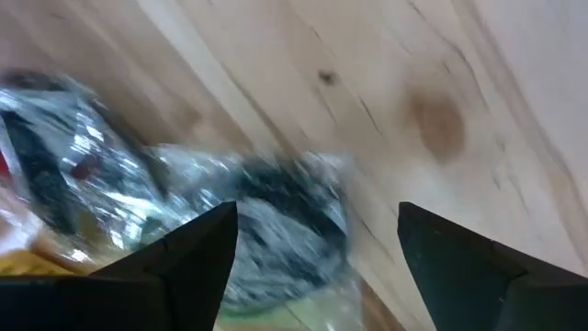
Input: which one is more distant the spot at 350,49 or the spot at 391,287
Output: the spot at 391,287
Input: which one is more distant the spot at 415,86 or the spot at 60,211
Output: the spot at 60,211
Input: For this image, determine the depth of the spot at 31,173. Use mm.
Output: 131 millimeters
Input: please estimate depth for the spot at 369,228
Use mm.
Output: 139 millimeters
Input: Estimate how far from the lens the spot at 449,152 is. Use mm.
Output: 122 millimeters
